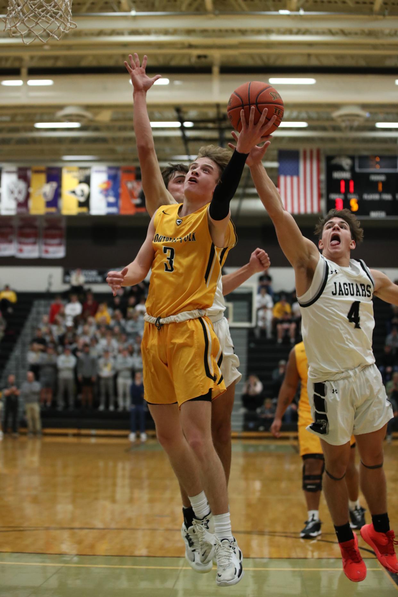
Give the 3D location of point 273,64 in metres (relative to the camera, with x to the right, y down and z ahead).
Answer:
(1.62, -5.06, 13.65)

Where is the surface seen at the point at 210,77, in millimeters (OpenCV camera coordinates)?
(211, -4229, 12031)

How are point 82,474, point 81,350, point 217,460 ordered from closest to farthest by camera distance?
1. point 217,460
2. point 82,474
3. point 81,350

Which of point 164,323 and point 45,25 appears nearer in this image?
point 164,323

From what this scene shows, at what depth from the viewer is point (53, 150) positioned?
68.5ft

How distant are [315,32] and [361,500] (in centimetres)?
870

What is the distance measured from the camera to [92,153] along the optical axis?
69.3 ft

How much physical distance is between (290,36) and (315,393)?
8667 mm

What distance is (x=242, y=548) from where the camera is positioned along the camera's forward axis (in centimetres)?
598

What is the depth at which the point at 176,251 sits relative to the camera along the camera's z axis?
13.4ft

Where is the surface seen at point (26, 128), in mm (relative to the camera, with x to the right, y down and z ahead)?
(-5218, -5146, 19016)

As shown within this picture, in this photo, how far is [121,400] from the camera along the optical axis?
17.3m

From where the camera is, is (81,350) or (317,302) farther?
(81,350)

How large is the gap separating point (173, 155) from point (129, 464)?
37.4 feet

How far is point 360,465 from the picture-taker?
14.9 feet

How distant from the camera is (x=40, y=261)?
24.3 m

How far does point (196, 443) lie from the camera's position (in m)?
3.79

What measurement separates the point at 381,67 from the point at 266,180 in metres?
8.99

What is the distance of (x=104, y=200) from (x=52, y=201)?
4.94 ft

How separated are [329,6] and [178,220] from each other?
9.49 meters

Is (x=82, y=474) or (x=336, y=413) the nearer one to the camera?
(x=336, y=413)

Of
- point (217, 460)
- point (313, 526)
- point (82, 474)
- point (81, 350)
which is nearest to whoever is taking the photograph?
point (217, 460)

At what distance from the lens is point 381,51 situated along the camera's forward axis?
1164 centimetres
